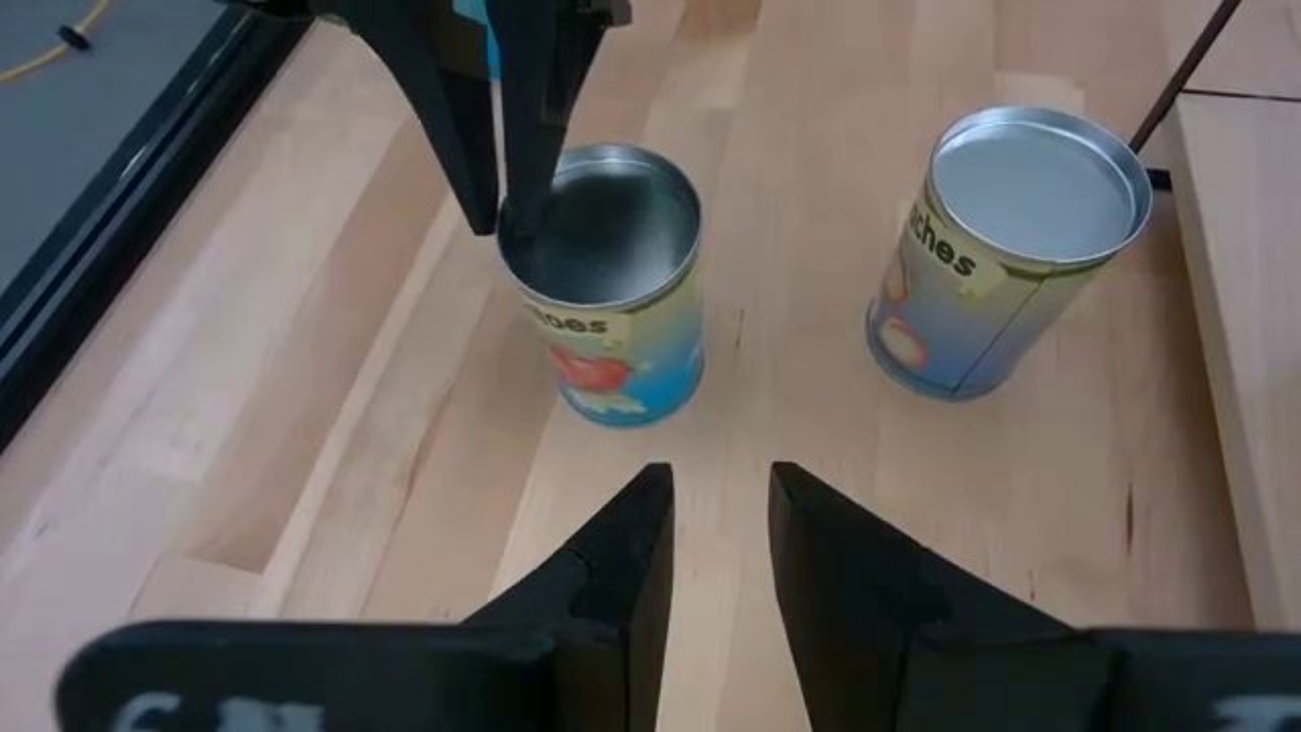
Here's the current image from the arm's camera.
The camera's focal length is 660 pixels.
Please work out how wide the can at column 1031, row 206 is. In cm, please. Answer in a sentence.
A grasp on the can at column 1031, row 206 requires a jaw opening of about 6.3 cm.
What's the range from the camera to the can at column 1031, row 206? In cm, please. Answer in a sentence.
In camera coordinates, the can at column 1031, row 206 has a depth of 20.8 cm.
